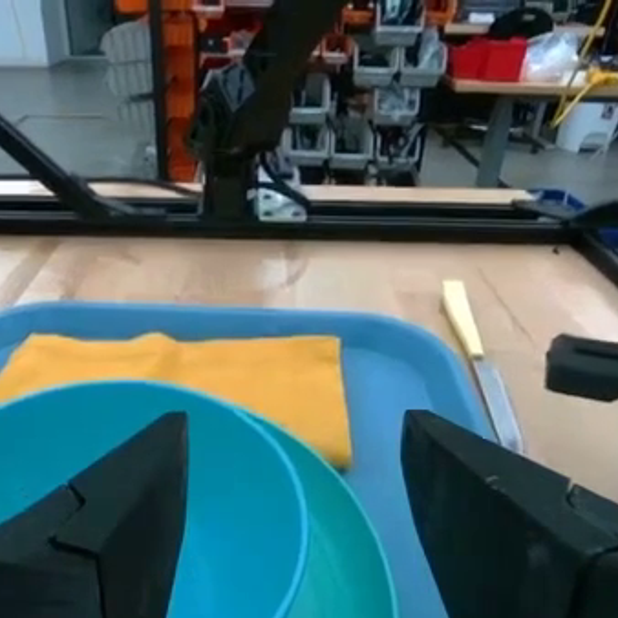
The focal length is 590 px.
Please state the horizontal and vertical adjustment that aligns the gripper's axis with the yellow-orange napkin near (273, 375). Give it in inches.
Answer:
It's 0.5 in to the right and 4.2 in down.
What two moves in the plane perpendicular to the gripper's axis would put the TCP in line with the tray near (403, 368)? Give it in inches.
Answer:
To center the tray near (403, 368) on the tool axis, the gripper moves 4.2 in to the right and 4.5 in down.
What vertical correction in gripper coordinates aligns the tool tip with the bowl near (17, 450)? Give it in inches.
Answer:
For the arm to point straight at the bowl near (17, 450), its up/down shift in the tool frame is 3.1 in down.
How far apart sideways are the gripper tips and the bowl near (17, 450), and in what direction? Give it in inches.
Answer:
Around 4.1 in to the left.
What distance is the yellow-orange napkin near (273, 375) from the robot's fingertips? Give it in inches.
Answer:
Close to 11.1 in.
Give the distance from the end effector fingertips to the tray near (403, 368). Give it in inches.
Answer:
My estimate: 12.9 in.
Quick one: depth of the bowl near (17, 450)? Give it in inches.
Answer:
Estimated at 9.8 in.
